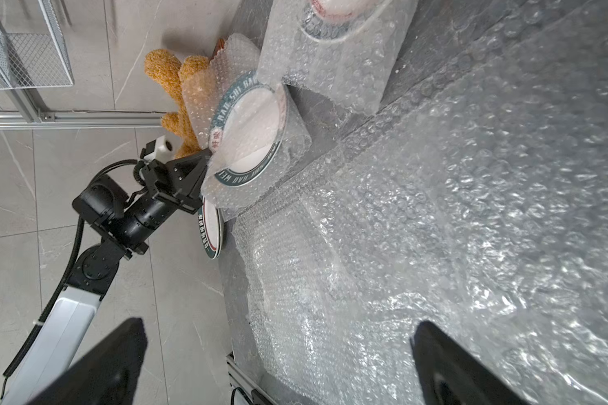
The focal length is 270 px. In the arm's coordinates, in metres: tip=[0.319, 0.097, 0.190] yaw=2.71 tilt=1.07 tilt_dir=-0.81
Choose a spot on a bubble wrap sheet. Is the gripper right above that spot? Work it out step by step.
Bubble wrap sheet: pixel (494, 215)
Where the gripper would land: (514, 240)
Gap right in the picture ≈ -0.013 m
Gap up in the picture ≈ 0.013 m
Picture right, in the arm's axes = (cos(yaw), sin(yaw)) = (cos(2.71), sin(2.71)) = (-0.908, 0.418)
Picture up, in the arm's axes = (-sin(yaw), cos(yaw)) = (-0.418, -0.908)
Move = gap right × picture right + gap up × picture up = -0.013 × (-0.908, 0.418) + 0.013 × (-0.418, -0.908) = (0.006, -0.017) m
New position = tip + move = (0.319, 0.097) + (0.006, -0.017) = (0.325, 0.080) m
Length of the move = √(0.006² + (-0.017)²) = 0.018 m
Lined up (within 0.02 m)? 0.018 < 0.02, so yes
